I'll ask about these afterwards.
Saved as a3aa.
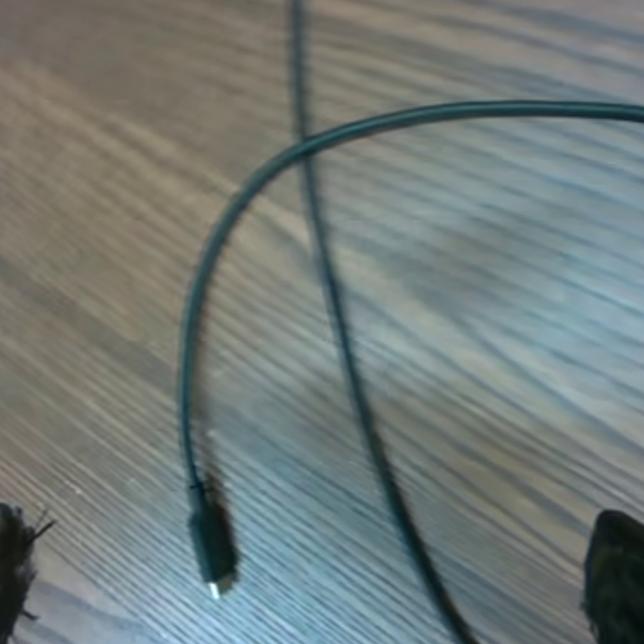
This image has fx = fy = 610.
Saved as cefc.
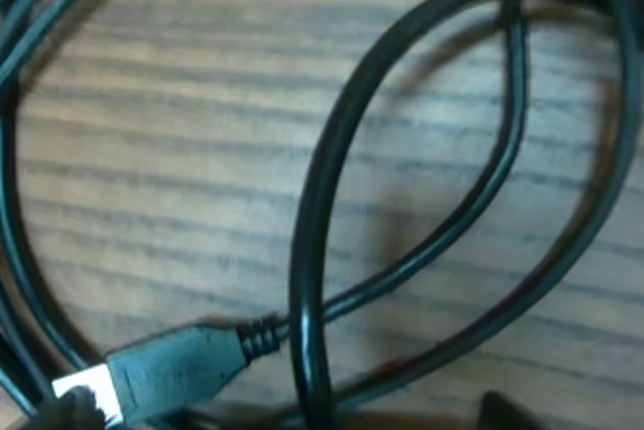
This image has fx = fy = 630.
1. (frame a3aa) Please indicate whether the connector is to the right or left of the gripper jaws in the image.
Left.
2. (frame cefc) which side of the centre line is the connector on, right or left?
Left.
